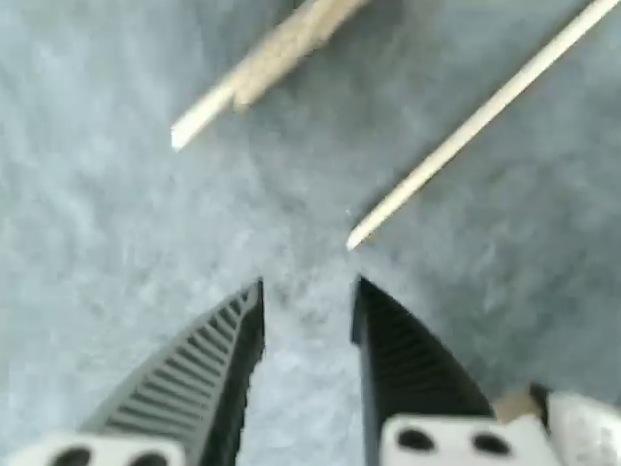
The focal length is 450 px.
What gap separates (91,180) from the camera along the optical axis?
163mm

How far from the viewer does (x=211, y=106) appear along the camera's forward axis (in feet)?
0.498

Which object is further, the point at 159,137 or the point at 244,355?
the point at 159,137

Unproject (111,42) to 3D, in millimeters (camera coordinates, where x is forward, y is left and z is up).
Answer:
(145, 64, 61)

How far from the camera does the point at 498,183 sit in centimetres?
16.1

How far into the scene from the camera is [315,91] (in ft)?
0.487

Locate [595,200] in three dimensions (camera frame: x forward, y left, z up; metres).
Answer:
(0.163, -0.101, 0.012)

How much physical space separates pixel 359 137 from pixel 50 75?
10.4 cm

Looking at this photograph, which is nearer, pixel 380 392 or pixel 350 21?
pixel 380 392

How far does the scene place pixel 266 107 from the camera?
0.151 m

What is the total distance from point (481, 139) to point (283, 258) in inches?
3.24

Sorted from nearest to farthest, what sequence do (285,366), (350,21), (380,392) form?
(380,392) → (350,21) → (285,366)

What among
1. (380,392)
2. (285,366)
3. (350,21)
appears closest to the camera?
(380,392)

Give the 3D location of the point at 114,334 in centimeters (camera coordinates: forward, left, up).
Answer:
(19.1, 8.2, -4.2)

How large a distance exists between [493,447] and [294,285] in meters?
0.116

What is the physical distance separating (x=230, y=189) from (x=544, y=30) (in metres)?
0.113

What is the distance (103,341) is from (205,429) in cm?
13.5

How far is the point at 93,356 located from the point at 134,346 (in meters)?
0.019

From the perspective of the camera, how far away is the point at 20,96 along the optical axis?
15.2 centimetres

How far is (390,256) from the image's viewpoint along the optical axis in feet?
0.573

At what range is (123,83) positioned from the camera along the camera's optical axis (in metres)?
0.150

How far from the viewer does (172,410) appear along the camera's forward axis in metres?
0.083
